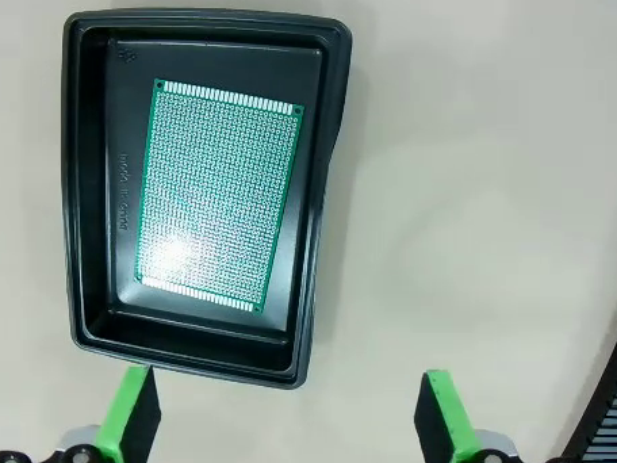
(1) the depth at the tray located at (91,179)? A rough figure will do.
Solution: 24 cm
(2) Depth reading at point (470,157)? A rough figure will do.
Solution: 24 cm
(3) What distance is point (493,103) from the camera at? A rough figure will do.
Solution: 23 cm
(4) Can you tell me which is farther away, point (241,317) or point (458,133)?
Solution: point (241,317)
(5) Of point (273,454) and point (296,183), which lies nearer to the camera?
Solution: point (296,183)
